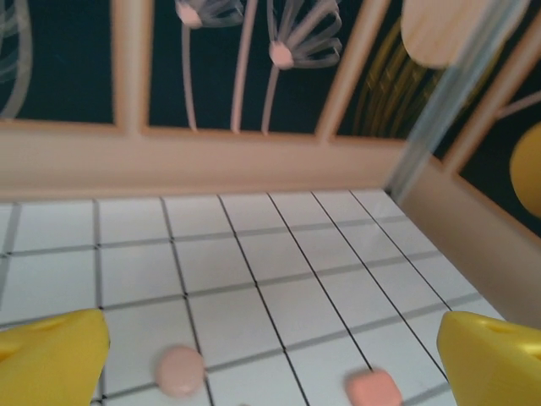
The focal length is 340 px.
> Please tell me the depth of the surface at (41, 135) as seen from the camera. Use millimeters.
About 461 mm.
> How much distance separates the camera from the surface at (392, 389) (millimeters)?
It's about 378 mm away.
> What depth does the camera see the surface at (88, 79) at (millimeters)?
439 mm or so.
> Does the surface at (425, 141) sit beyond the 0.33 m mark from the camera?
yes
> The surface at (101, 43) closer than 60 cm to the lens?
yes
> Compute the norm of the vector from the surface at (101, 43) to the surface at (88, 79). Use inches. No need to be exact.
It comes to 2 in.
